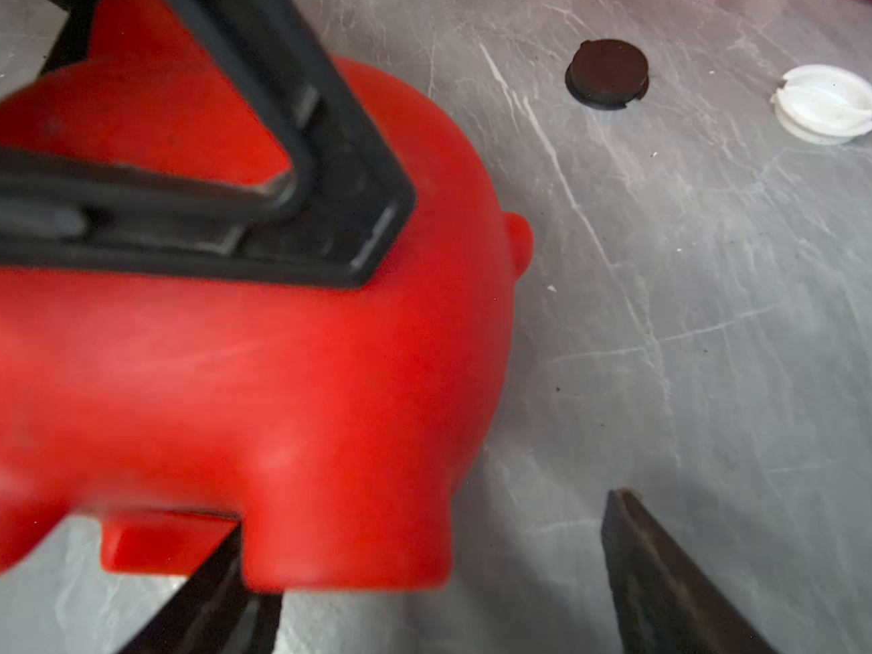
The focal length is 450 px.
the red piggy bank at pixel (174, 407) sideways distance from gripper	3.5 centimeters to the left.
